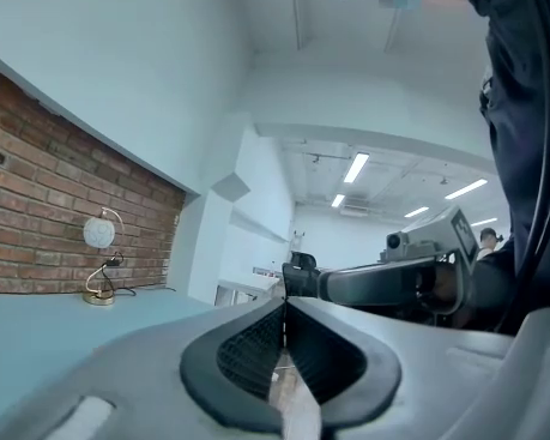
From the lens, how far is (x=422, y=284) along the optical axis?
12.6 centimetres

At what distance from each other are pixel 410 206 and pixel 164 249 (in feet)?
17.479

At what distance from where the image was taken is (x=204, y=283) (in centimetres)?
129.5

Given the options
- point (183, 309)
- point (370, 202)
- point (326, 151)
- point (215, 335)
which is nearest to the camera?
point (215, 335)

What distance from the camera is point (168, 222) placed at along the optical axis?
1.128 m

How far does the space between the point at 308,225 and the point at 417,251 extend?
4.440 metres

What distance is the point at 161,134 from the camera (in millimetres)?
796

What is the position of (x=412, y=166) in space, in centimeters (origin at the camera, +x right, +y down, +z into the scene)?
(247.8, -96.5, 267.7)

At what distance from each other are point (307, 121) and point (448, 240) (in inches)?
55.23

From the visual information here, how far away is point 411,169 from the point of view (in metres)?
2.780

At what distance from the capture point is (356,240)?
422.6cm

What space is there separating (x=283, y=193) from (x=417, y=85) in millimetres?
2869

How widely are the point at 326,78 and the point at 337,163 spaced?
211.0 cm

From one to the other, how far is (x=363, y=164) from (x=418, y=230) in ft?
10.345

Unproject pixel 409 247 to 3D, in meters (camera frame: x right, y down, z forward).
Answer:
(0.138, 0.030, 0.159)

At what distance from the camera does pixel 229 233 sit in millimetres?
2147

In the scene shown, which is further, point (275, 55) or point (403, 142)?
point (275, 55)

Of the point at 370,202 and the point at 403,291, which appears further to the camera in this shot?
the point at 370,202

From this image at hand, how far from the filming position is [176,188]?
1156 millimetres

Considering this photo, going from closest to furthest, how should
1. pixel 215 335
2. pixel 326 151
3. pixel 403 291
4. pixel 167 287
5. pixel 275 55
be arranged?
pixel 215 335, pixel 403 291, pixel 167 287, pixel 275 55, pixel 326 151

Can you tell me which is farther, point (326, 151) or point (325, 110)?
point (326, 151)

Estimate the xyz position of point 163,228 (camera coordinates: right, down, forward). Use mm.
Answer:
(-727, 59, 1091)

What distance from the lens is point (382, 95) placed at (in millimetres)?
1199
